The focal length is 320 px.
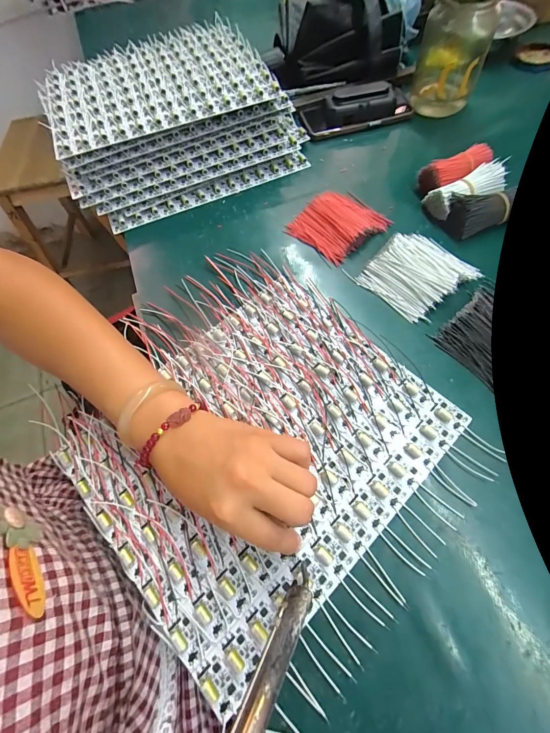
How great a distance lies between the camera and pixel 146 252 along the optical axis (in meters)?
0.410

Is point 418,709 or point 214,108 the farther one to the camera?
point 214,108

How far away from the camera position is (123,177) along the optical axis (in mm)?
412

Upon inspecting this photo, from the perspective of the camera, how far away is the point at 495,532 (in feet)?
0.802

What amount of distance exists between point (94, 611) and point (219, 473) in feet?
0.417

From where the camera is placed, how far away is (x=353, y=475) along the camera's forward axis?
269 millimetres

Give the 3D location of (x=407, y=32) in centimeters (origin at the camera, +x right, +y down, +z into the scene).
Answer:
(21.2, -53.5, 50.8)

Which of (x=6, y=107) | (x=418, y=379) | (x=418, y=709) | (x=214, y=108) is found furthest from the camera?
(x=6, y=107)

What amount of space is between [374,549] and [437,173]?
0.421 m

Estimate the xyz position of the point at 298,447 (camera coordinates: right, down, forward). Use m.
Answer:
(0.017, 0.058, 0.228)

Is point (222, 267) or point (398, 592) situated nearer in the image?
point (398, 592)

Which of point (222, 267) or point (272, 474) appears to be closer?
point (272, 474)

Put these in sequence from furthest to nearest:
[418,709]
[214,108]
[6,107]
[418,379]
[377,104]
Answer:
[6,107]
[377,104]
[214,108]
[418,379]
[418,709]

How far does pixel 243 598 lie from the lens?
237mm

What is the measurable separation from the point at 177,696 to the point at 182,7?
126.7 centimetres

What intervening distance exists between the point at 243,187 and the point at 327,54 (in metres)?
0.272

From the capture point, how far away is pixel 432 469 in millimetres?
268

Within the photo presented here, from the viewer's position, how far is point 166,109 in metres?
0.407

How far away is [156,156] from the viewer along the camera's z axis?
1.361ft

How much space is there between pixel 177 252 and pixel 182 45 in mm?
358

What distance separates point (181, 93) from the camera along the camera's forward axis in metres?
0.422

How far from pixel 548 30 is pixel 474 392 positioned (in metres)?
0.623

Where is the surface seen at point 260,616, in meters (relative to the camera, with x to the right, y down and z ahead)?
(-0.011, 0.182, 0.232)
